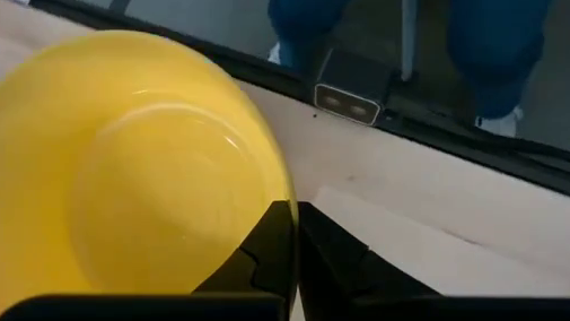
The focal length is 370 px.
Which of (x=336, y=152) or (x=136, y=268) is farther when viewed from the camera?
(x=336, y=152)

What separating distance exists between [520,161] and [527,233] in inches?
1.89

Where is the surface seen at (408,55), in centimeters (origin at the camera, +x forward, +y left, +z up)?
(95.0, -31.1, 26.6)

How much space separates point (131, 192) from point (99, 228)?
21mm

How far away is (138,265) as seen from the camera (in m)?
0.14

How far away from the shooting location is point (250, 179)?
0.14m

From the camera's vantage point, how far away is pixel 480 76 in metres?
0.60

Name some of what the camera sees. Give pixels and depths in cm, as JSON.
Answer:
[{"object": "yellow bowl", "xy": [112, 181], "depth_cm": 14.5}]

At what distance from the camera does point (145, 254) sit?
144 mm

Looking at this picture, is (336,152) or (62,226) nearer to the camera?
(62,226)

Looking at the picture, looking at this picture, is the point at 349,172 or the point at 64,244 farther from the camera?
the point at 349,172

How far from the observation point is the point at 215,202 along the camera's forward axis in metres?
0.14

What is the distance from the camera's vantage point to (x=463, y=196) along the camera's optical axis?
0.844 ft

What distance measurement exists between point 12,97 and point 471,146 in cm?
26.4

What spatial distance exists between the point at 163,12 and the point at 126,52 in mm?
1215

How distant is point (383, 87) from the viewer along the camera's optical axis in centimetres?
22.2

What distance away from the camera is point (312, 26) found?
0.63m

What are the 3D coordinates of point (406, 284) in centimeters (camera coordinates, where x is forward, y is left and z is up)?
(6.2, -2.0, -2.1)
